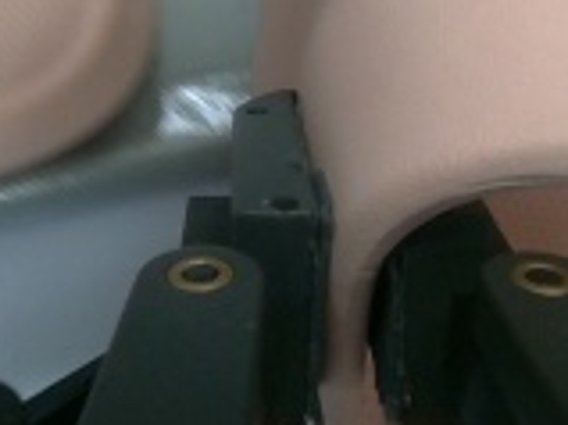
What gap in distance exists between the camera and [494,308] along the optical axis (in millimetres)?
75

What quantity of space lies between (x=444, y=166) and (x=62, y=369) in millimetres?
106

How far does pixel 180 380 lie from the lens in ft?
0.21

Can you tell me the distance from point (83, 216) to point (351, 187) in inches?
3.83

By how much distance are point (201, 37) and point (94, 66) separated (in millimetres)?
40

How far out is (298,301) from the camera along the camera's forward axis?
8.6 cm

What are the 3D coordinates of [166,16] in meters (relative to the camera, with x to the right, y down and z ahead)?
(-0.029, -0.049, 0.189)

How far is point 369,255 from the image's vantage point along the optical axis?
0.294ft

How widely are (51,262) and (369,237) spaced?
100 mm

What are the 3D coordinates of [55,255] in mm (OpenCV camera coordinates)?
(-50, 9, 169)

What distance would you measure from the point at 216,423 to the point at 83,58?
11.0 centimetres

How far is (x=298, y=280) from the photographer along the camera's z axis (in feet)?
0.28

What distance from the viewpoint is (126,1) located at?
161 millimetres

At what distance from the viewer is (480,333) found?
77 mm

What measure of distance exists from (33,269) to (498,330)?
0.392ft

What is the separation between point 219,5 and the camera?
19.3 cm

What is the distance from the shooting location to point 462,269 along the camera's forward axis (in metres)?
0.08

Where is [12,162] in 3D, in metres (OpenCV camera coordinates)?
(-0.054, -0.010, 0.154)
